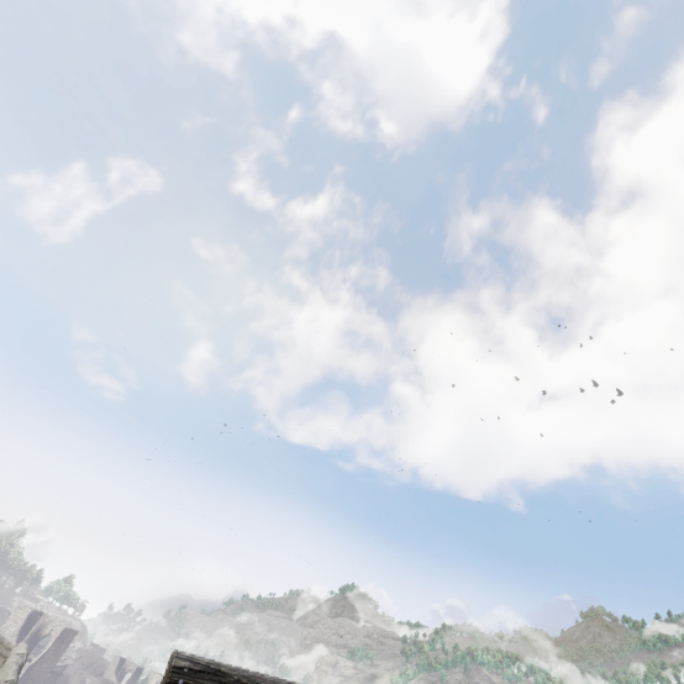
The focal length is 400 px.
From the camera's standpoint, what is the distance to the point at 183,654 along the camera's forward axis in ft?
11.8

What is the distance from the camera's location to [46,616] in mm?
53872

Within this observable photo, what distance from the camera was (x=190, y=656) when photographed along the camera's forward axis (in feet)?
11.9

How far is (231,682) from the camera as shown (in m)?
3.56
